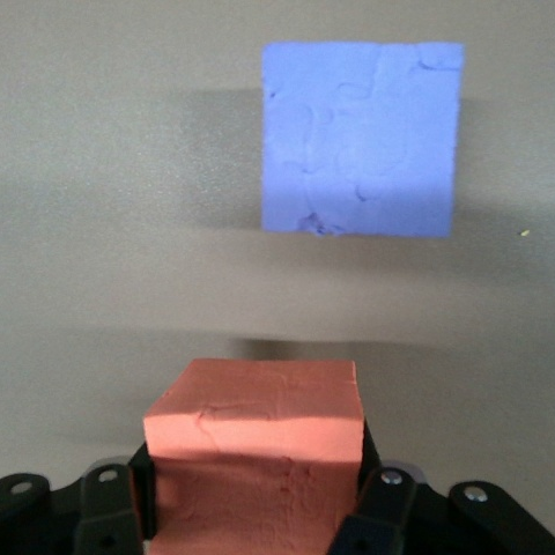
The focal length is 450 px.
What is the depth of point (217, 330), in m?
0.22
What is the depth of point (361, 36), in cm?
19.0
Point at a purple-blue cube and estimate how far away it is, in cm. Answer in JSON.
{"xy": [362, 140], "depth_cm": 14.2}
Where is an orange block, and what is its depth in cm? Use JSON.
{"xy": [254, 457], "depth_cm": 12.1}
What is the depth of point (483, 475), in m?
0.22
